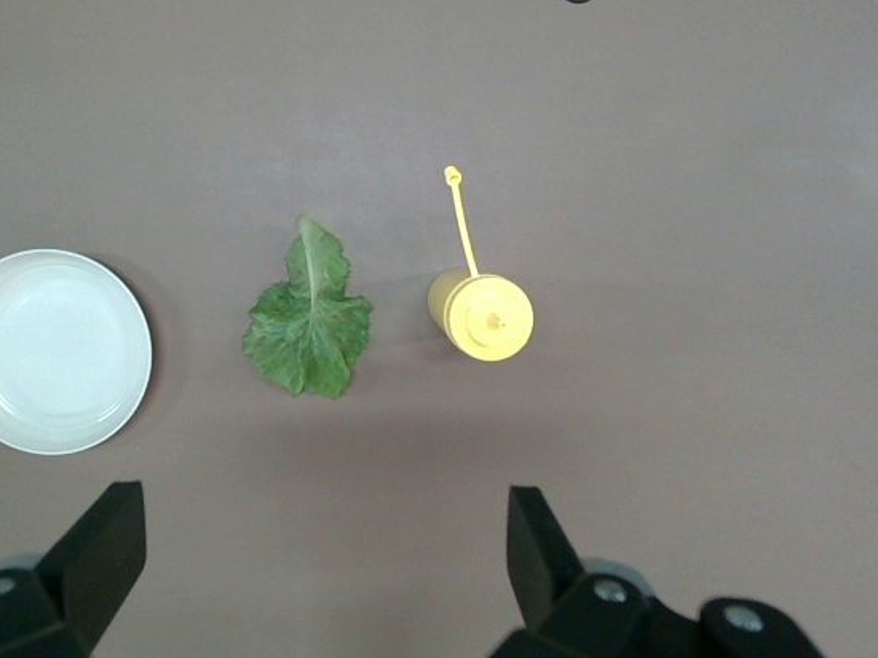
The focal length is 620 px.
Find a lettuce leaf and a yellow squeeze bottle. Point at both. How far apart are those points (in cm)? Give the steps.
Lettuce leaf: at (307, 337), depth ≈ 59.4 cm
Yellow squeeze bottle: at (484, 313), depth ≈ 43.8 cm
Offset in the image plane ≈ 14.5 cm
Depth offset = 59.4 − 43.8 = 15.6 cm
Distance = √(offset in the image plane² + depth offset²) = √(14.5² + 15.6²) = 21.3 cm
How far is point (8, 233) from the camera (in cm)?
60.6
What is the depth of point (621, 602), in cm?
10.1
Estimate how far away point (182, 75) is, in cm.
59.9
